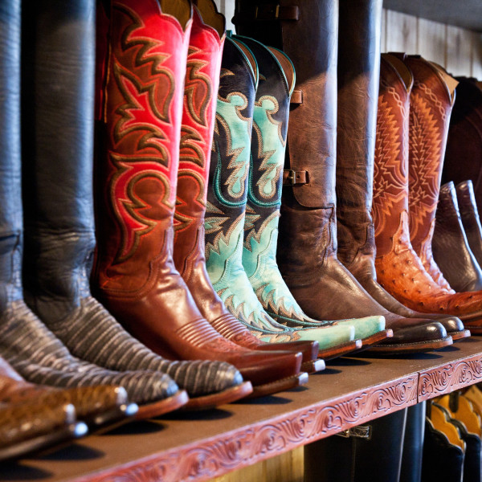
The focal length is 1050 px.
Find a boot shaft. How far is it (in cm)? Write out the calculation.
Position in the image: (198, 137)
Edge pixels: (183, 272), (205, 2)
Apparent size = √((205 − 183)² + (272 − 2)²) = 271 px
True size ≈ 30.0 cm
Depth = focal length × true size ÷ apparent size = 1050 × 30.0 ÷ 271 = 116.2 cm
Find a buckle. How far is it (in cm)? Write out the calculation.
Position in the image: (357, 432)
Edge pixels: (336, 434), (370, 431)
Apparent size = √((370 − 336)² + (434 − 431)²) = 34 px
True size ≈ 4.8 cm
Depth = focal length × true size ÷ apparent size = 1050 × 4.8 ÷ 34 = 148.2 cm
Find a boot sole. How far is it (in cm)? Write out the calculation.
Position in the image: (410, 347)
Edge pixels: (365, 352), (452, 342)
Apparent size = √((452 − 365)² + (352 − 342)²) = 88 px
True size ≈ 10.9 cm
Depth = focal length × true size ÷ apparent size = 1050 × 10.9 ÷ 88 = 130.1 cm
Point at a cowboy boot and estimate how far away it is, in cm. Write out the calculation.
Position in the image: (234, 207)
Edge pixels: (226, 41), (265, 340)
Apparent size = √((265 − 226)² + (340 − 41)²) = 302 px
True size ≈ 35.8 cm
Depth = focal length × true size ÷ apparent size = 1050 × 35.8 ÷ 302 = 124.5 cm
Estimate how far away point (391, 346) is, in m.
1.30
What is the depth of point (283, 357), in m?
1.02
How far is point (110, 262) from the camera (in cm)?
109.3
